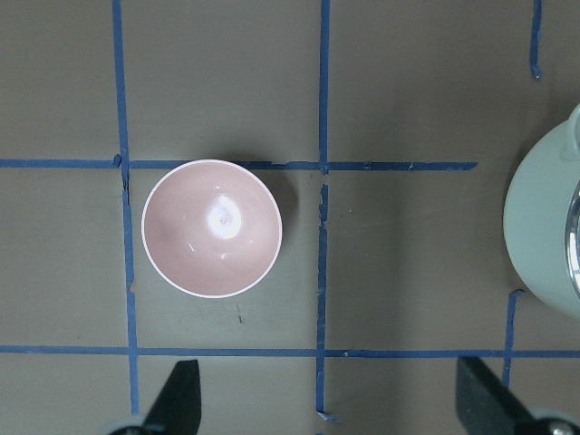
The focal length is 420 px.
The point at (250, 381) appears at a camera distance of 543 mm.
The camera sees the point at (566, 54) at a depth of 488 mm.
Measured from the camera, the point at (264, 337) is 535 mm away.
